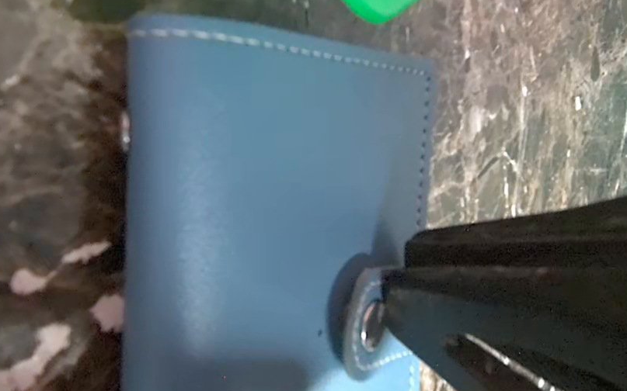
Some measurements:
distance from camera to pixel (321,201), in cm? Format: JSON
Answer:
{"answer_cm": 9.5}
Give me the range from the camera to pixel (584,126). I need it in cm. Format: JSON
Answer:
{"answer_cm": 25.8}
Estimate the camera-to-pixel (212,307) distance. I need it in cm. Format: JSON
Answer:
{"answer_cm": 8.0}
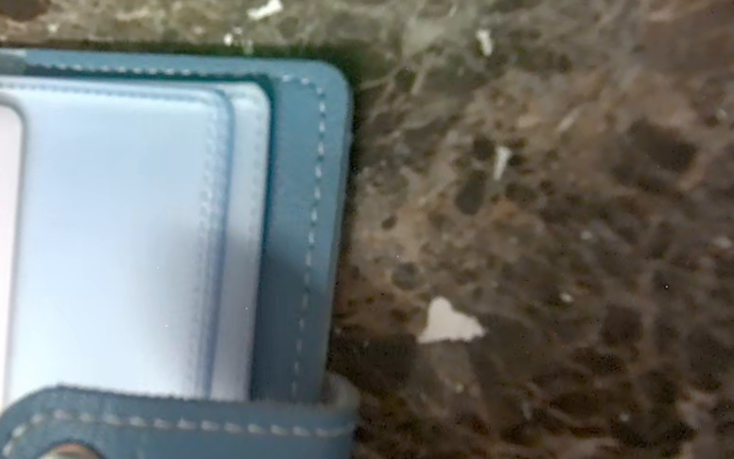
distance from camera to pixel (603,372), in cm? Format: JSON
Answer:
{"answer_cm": 8.8}
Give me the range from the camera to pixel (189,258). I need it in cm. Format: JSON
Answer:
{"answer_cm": 9.3}
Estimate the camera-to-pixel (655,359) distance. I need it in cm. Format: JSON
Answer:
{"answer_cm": 8.7}
